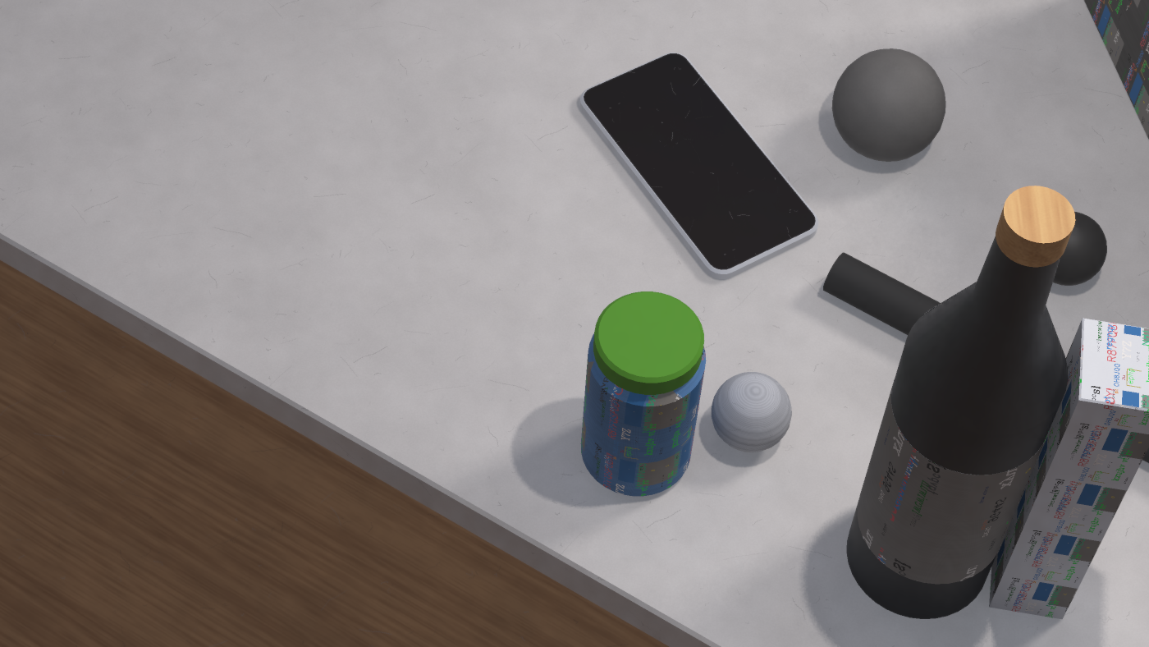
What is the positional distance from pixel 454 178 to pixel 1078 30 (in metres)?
0.411

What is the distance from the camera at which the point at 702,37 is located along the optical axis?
1351 millimetres

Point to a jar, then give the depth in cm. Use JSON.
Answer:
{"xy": [642, 393], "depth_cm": 107.8}

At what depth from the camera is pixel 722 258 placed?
1.246 meters

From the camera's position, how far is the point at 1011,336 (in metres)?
0.948

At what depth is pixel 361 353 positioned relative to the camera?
1210 millimetres

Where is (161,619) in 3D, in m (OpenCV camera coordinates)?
(-0.360, 0.258, 1.887)

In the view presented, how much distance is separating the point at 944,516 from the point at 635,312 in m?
0.184

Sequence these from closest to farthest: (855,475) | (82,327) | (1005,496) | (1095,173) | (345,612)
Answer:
(1005,496), (855,475), (1095,173), (345,612), (82,327)

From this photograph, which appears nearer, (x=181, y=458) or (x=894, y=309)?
(x=894, y=309)

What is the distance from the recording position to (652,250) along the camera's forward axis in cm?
125.8

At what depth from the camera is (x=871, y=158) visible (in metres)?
1.281

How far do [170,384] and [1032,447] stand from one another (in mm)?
1179

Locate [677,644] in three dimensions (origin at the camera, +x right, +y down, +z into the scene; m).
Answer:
(0.054, 0.169, 1.140)

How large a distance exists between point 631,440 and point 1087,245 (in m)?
0.302

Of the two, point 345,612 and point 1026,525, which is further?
point 345,612

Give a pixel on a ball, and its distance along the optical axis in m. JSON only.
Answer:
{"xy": [889, 105], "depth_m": 1.250}

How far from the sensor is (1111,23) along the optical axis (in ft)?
4.410

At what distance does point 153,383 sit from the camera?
6.633 ft
